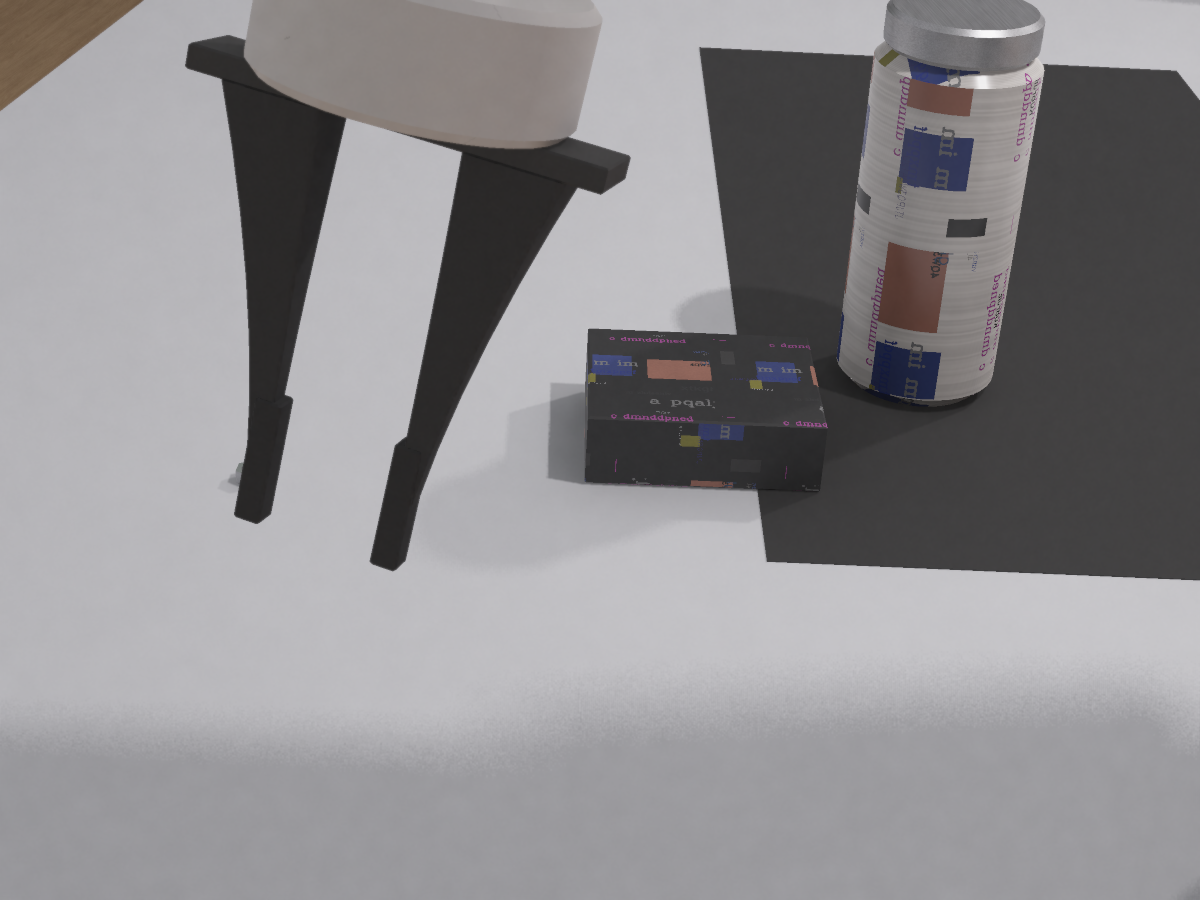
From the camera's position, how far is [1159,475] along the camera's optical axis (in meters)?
0.721

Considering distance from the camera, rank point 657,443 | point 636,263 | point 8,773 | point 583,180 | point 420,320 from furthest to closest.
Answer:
point 636,263 > point 420,320 > point 657,443 > point 8,773 > point 583,180

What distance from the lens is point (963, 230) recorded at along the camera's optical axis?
0.716 meters

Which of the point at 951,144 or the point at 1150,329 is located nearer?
the point at 951,144

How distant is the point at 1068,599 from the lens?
646 mm

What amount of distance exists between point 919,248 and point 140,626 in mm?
316

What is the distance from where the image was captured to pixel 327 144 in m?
0.435

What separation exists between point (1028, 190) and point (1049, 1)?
34.4 centimetres

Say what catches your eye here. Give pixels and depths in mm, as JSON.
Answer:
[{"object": "box", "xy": [702, 411], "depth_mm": 689}]

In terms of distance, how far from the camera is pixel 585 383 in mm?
749

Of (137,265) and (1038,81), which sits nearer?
(1038,81)

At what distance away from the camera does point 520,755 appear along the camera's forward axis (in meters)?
0.560

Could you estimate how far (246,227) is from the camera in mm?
440

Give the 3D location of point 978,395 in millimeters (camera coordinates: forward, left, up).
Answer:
(770, -151, 22)

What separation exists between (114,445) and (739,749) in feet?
0.892

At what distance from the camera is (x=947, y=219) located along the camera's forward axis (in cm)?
71.3

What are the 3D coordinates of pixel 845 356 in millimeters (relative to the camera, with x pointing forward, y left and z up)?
(766, -97, 37)

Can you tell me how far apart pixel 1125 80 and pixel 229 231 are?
54.8cm
